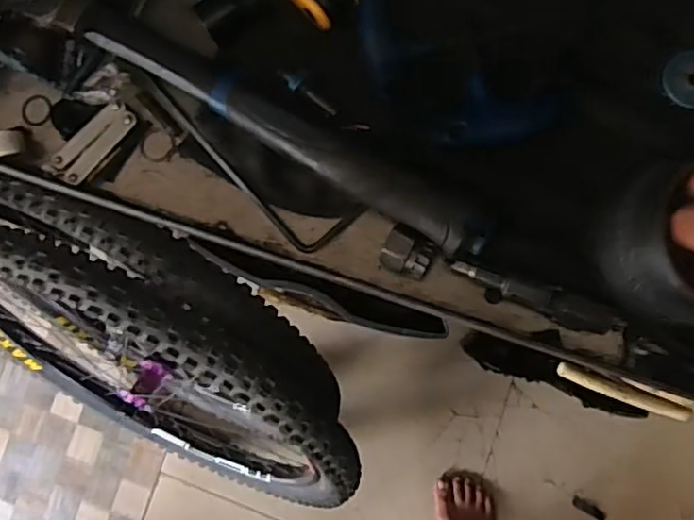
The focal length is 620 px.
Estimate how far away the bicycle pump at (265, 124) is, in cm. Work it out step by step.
Opposite edges: (87, 9), (485, 243)
Real size ≈ 29.1 cm
Size in pixels = √((485 − 87)² + (243 − 9)²) = 462 px
Distance from the camera = focal length × real size / size in pixels = 620 × 29.1 / 462 = 39.1 cm
